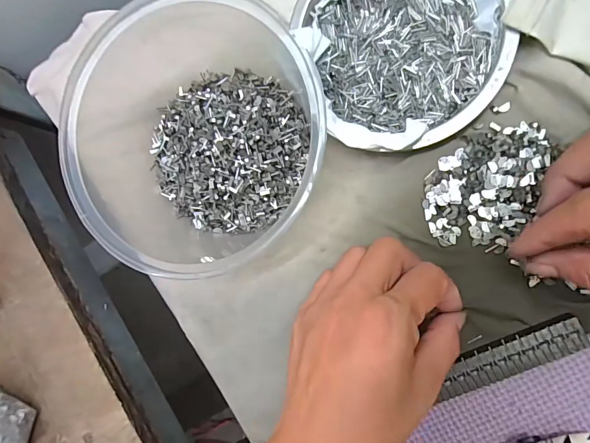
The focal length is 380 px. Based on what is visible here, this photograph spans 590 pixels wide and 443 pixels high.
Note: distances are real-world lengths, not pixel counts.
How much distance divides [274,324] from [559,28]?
22.9 centimetres

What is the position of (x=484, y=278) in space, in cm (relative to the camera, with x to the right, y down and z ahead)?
(11.0, 3.3, 22.0)

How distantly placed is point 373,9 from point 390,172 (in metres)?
0.10

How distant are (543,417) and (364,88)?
0.22 metres

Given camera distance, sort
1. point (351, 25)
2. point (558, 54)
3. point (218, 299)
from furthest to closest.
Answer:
point (218, 299)
point (351, 25)
point (558, 54)

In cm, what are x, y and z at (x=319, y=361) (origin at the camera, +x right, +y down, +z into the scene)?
(1.2, 6.7, 18.1)

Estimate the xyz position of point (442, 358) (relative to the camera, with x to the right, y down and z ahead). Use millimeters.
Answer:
(74, 69, 190)

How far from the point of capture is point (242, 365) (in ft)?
0.86

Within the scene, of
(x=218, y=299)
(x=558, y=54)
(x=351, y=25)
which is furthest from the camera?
(x=218, y=299)

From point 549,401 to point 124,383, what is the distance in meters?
0.26

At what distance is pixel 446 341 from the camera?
0.647 ft

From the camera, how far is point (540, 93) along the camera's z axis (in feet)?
0.68

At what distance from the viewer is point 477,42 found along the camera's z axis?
0.715 ft

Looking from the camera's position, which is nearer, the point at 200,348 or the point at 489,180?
the point at 489,180

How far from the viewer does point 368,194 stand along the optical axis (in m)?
0.24

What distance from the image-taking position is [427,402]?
0.18 meters

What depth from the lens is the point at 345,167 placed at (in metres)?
0.24

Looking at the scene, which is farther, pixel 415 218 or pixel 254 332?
pixel 254 332

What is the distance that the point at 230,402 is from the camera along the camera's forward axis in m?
0.27

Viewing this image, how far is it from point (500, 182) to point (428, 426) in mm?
151

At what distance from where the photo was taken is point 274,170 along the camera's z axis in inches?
9.51

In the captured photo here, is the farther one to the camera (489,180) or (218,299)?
(218,299)

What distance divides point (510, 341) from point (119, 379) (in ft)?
0.81
